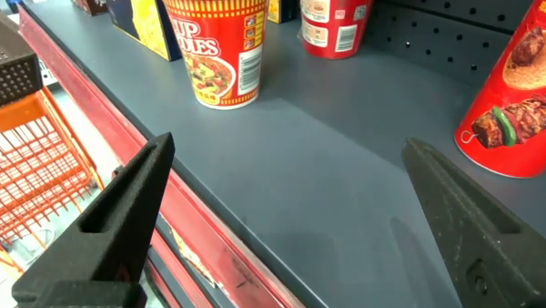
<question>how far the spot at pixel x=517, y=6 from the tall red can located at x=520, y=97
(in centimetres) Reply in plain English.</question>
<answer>My estimate is 15.2 cm.</answer>
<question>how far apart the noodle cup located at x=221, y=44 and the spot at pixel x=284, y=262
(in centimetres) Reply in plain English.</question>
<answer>My estimate is 17.3 cm.</answer>
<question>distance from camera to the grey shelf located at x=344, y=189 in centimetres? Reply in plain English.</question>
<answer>Maybe 22.2 cm.</answer>
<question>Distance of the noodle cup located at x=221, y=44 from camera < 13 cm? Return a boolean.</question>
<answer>false</answer>
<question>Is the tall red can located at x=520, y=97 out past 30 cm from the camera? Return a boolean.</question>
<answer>false</answer>
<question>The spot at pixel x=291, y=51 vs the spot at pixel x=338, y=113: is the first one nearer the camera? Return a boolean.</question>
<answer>false</answer>
